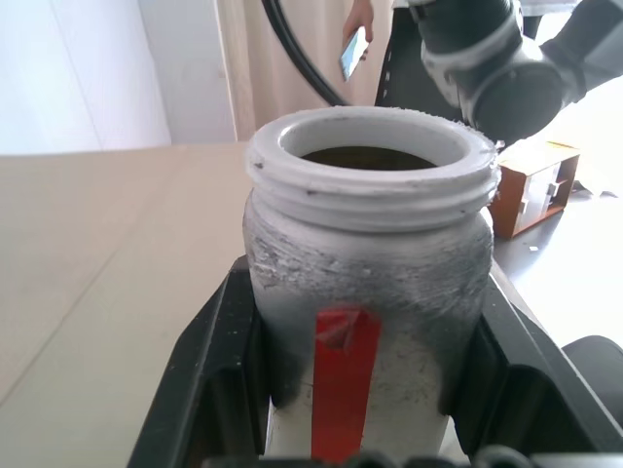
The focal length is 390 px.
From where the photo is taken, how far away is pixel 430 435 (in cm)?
7.4

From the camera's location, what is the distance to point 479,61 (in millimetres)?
233

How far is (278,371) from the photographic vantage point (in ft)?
0.23

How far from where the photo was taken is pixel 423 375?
2.52 inches

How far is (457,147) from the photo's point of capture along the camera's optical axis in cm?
6.4

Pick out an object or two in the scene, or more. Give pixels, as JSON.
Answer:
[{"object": "orange box", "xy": [530, 184]}]

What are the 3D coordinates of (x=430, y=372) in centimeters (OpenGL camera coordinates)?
(2.0, -2.3, -6.4)

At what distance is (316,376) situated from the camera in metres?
0.06

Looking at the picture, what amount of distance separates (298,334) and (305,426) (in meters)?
0.02

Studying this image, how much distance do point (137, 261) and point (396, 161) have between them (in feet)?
1.25

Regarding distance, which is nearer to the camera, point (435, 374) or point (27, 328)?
point (435, 374)

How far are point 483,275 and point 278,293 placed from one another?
1.30 inches

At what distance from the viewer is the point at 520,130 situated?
262 millimetres

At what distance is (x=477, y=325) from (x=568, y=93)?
25.7 cm

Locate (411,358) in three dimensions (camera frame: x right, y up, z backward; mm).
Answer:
(16, -20, -61)

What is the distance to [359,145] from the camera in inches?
2.83

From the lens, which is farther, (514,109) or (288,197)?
(514,109)
